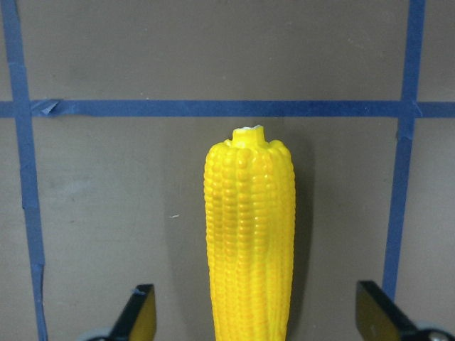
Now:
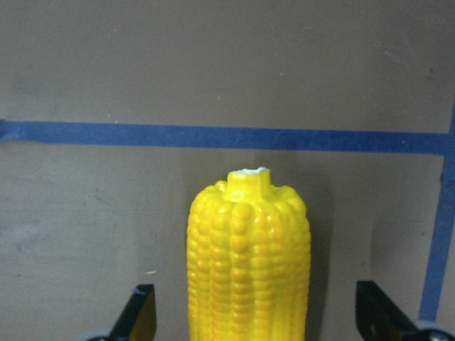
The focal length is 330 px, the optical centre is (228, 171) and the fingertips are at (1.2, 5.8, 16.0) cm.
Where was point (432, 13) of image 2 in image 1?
[382, 9]
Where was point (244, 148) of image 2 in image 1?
[244, 116]
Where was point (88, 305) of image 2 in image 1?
[126, 245]
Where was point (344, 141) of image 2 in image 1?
[320, 109]
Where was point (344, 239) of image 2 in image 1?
[324, 185]
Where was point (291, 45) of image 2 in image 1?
[277, 37]
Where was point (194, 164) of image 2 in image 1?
[207, 129]
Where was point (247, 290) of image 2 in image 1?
[249, 209]
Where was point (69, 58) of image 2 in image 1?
[111, 51]
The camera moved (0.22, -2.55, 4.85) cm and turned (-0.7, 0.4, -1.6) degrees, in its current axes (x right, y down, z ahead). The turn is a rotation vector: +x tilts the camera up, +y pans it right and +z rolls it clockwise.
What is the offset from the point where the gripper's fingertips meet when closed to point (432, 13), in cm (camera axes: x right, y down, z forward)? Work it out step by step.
Match in image 1: (382, 9)
Lens distortion: small
Corrected for the turn = (382, 9) rotated by (0.7, -0.4, 1.6) degrees = (385, 9)
Parallax in x = 385 - 432 = -47 px
Pixels from centre = 385 - 228 = 157 px
Depth = (focal length × move right - pixels from centre × move ahead) / parallax = (330 × 0.22 - 157 × 4.85) / (-47) = (72.6 - 761.45) / (-47) = -688.85 / (-47) = 14.7 cm
Right of the camera = (x - centre x) × depth / focal length = (432 - 228) × 14.7 / 330 = 9.1 cm
Down from the camera = (y - centre y) × depth / focal length = (13 - 171) × 14.7 / 330 = -7.0 cm
From the fingertips = (right, down, depth) - fingertips = (9.1, -7.0, 14.7) - (1.2, 5.8, 16.0) = (7.9, -12.8, -1.3) cm
Between the fingers? no
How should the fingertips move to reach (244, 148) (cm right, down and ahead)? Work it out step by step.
Match in image 1: (244, 116)
Lens distortion: small
Corrected for the turn = (244, 116) rotated by (0.7, -0.4, 1.6) degrees = (243, 112)
Parallax in y = 112 - 148 = -36 px
Pixels from centre = 112 - 171 = -59 px
Depth = (focal length × move down - pixels from centre × move ahead) / parallax = (330 × (-2.55) - (-59) × 4.85) / (-36) = (-841.5 - (-286.15)) / (-36) = -555.35 / (-36) = 15.4 cm
Right of the camera = (x - centre x) × depth / focal length = (244 - 228) × 15.4 / 330 = 0.7 cm
Down from the camera = (y - centre y) × depth / focal length = (148 - 171) × 15.4 / 330 = -1.1 cm
From the fingertips = (right, down, depth) - fingertips = (0.7, -1.1, 15.4) - (1.2, 5.8, 16.0) = (-0.5, -6.9, -0.6) cm
Between the fingers? no
